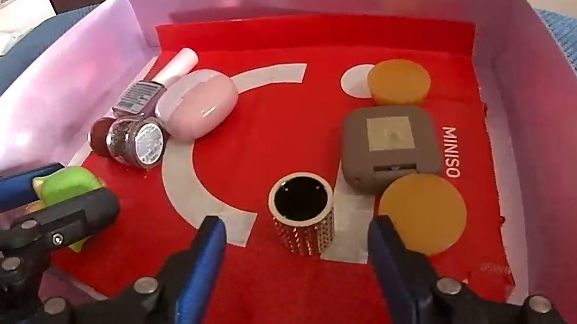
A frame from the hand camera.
Query: The pink case at (201,98) — depth? [inches] Reply in plain English.
Result: Maybe 7.4 in.
Query: how wide the pink case at (201,98) is? [inches] Reply in plain English.
Result: Around 2.0 in, I'd say.
